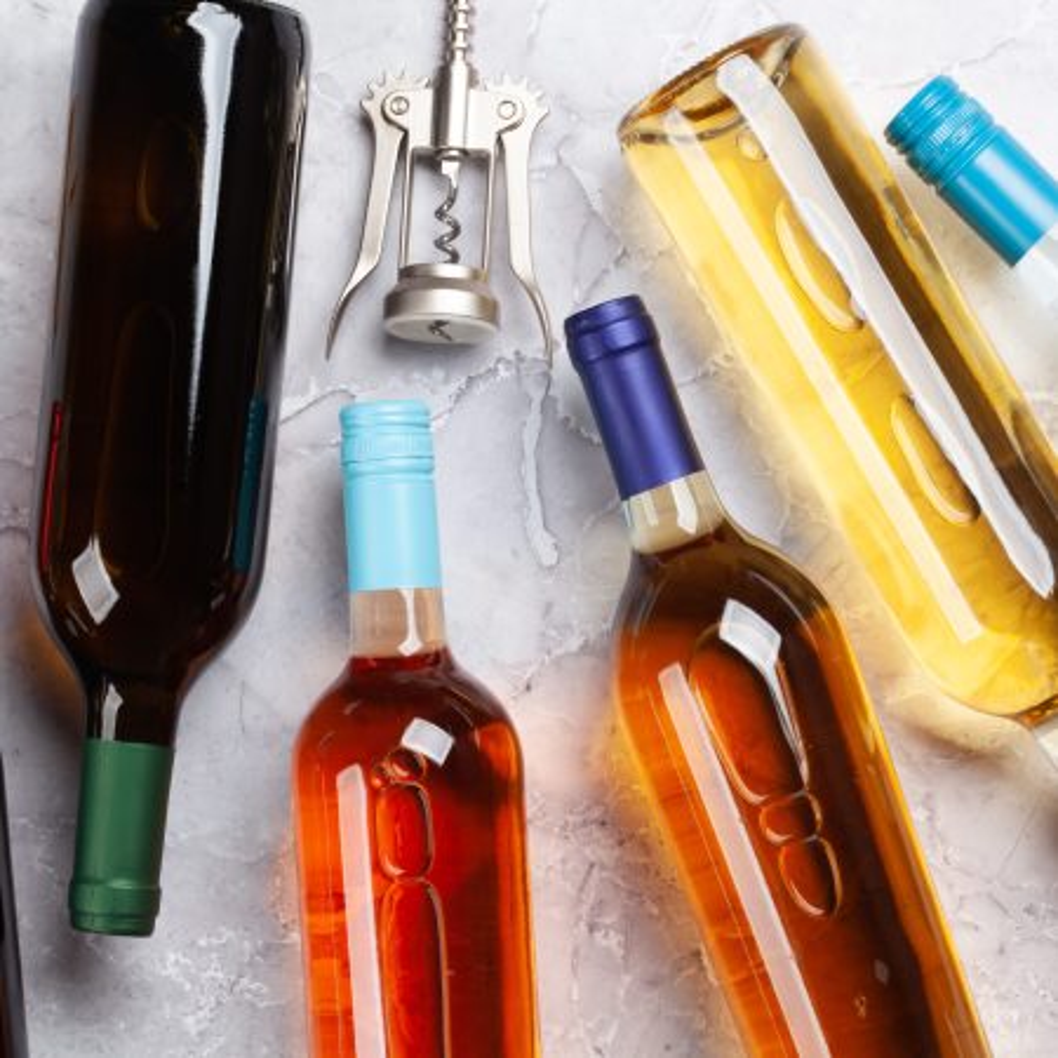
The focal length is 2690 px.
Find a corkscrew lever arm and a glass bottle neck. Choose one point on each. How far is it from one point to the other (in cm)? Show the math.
Corkscrew lever arm: pixel (375, 205), depth ≈ 93.6 cm
Glass bottle neck: pixel (673, 513), depth ≈ 86.8 cm
Difference across the image ≈ 14.7 cm
Depth difference = 93.6 - 86.8 = 6.8 cm
Total distance = sqrt(difference across the image^2 + depth difference^2) = sqrt(14.7^2 + 6.8^2) = 16.2 cm
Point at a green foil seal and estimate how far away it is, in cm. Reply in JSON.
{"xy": [121, 838], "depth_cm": 81.8}
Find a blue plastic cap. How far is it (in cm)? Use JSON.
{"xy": [631, 396], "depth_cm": 82.7}
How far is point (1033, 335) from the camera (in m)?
0.95
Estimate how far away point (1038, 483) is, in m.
0.89
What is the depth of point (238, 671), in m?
0.93
